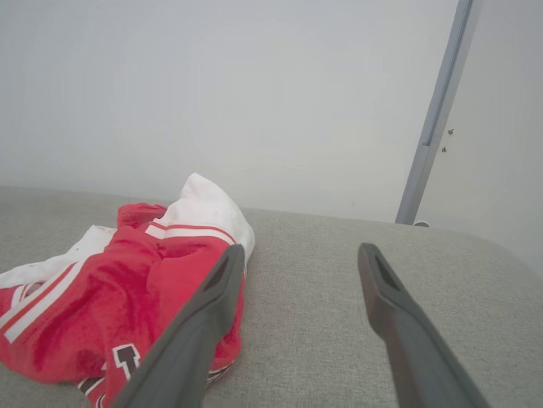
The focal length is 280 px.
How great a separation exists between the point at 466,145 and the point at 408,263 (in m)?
0.386

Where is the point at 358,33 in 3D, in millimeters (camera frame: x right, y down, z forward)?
(152, -297, 468)

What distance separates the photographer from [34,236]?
0.354m

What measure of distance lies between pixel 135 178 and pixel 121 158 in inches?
1.98

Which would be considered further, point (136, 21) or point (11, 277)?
point (136, 21)

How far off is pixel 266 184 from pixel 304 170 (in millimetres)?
87

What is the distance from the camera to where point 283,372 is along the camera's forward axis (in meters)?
0.210

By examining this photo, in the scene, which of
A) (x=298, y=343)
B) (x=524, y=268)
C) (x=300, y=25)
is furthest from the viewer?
(x=300, y=25)

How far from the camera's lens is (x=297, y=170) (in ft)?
1.942

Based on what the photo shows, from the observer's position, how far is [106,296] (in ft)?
0.637

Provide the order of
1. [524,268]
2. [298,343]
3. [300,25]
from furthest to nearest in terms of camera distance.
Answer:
[300,25]
[524,268]
[298,343]

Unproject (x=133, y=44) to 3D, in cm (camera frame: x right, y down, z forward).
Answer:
(-24.4, -28.3, 50.4)

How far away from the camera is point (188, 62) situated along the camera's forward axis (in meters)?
0.512

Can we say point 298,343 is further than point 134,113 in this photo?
No

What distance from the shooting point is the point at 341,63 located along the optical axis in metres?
0.492

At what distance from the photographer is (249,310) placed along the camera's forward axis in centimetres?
25.8

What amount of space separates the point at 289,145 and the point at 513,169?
495 mm

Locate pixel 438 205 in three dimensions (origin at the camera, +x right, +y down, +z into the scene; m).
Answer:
(0.386, 0.005, 0.614)

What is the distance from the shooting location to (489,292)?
0.291 metres

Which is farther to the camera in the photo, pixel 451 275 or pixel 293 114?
pixel 293 114

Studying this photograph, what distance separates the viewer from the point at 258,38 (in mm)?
486

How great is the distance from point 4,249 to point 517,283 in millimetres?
603

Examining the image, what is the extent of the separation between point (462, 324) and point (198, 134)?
0.530 m
